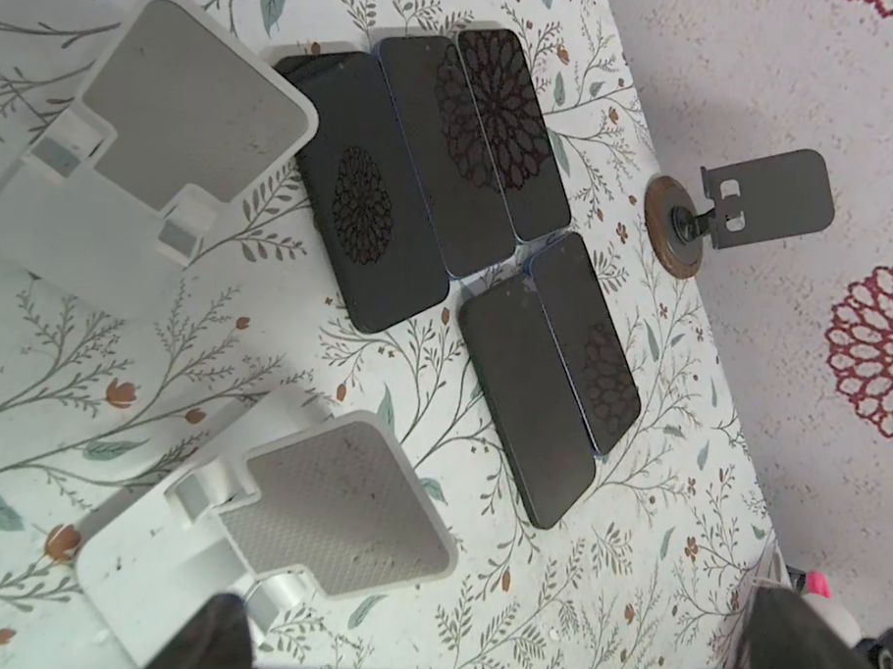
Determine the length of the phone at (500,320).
5.8 inches
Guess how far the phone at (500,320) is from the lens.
16.8 inches
